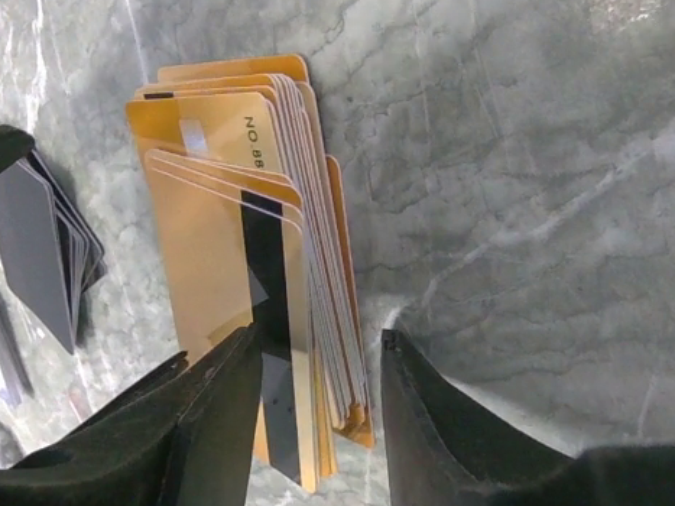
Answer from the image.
[request] What's the front-to-back distance from the point at <554, 298> to the point at <340, 295>, relative to the camera?
[reply] 3.1 centimetres
[request] The point at <35, 268> is it farther from camera than the point at <301, 88>? Yes or no?
[reply] yes
[request] How long would a straight line from the point at <554, 298> to the point at <220, 350> be?
[reply] 6.6 centimetres
[request] Which one is deeper in the image, the point at <289, 419> or the point at <311, 61>?
[reply] the point at <289, 419>
[request] how far between the point at <340, 295> and the point at <301, 88>
[reply] 4.8 centimetres
